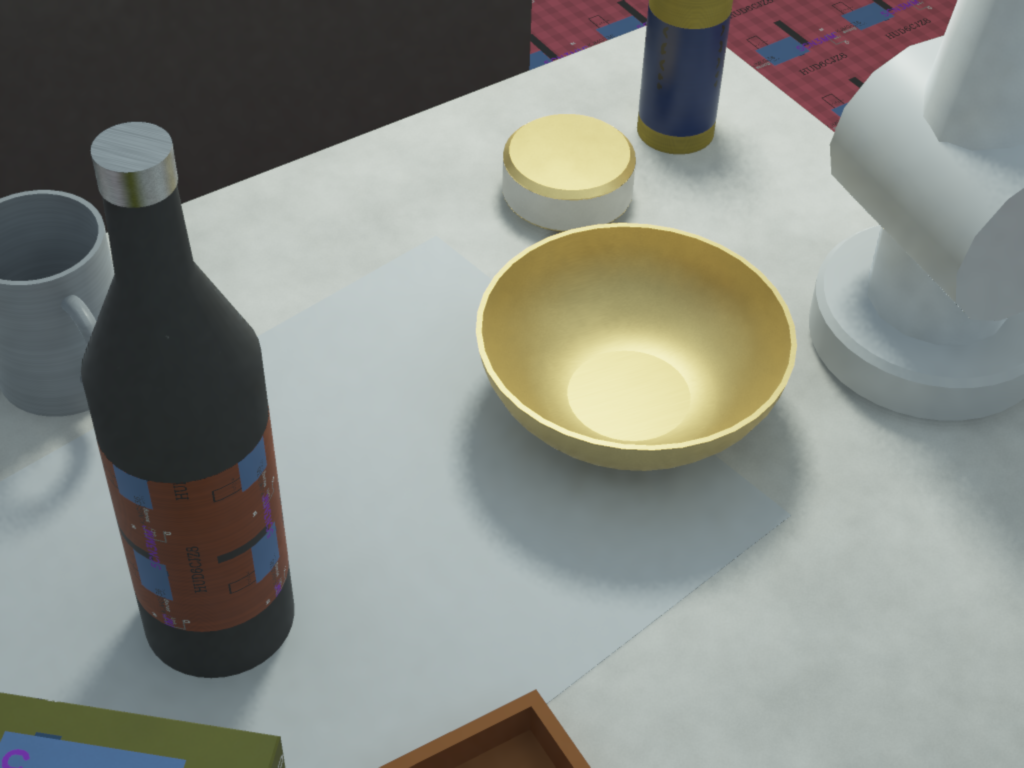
The camera is separated from the bottle near (183, 428) by 671 mm.
Measured from the camera, point (554, 280) is 957 mm away.
Along the camera's viewing axis, point (79, 720) is 533 mm out.
The camera sees the bowl near (635, 344) at a depth of 962 mm.
Out of the can near (568, 172) and the mug near (52, 305), closest to the camera is the mug.
